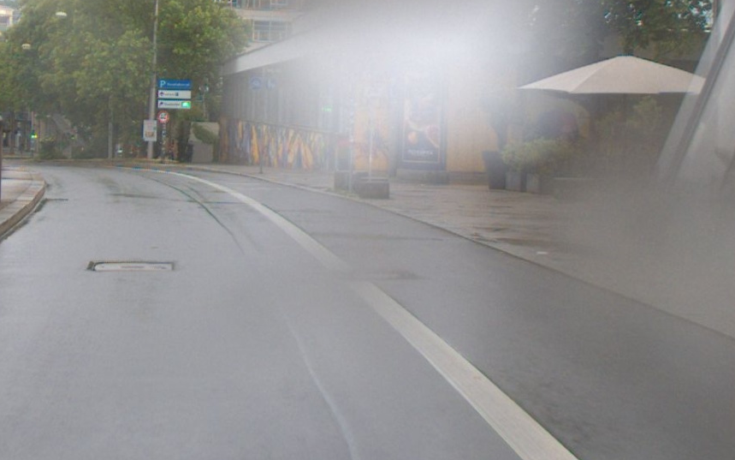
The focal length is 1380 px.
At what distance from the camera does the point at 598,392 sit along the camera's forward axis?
7.86 meters

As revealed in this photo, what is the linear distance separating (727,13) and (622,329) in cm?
1976

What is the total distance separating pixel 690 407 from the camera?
7422 mm

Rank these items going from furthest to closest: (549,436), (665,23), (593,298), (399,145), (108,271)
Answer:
1. (399,145)
2. (665,23)
3. (108,271)
4. (593,298)
5. (549,436)

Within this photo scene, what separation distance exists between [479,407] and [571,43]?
32325 millimetres

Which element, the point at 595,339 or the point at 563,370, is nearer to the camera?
the point at 563,370

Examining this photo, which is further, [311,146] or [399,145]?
[311,146]

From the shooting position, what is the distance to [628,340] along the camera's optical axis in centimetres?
962

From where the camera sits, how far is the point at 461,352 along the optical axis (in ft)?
29.9

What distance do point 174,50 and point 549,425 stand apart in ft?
240

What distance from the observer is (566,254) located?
15.4m

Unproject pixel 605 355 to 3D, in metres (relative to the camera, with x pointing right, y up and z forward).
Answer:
(1.50, -0.75, 9.05)

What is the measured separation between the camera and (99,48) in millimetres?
77451

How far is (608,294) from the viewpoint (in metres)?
12.1

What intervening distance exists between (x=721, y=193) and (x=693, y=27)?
17009mm

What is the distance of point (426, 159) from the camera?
1552 inches

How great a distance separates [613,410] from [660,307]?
3908mm

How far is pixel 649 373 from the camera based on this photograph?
8.36 m

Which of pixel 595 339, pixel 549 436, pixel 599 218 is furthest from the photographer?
pixel 599 218

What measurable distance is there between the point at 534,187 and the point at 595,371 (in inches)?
892

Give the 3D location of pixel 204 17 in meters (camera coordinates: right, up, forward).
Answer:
(-9.40, 11.65, 78.74)

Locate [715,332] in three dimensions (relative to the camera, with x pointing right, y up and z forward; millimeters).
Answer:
(2428, -670, 9997)

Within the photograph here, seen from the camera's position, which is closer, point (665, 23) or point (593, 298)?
point (593, 298)
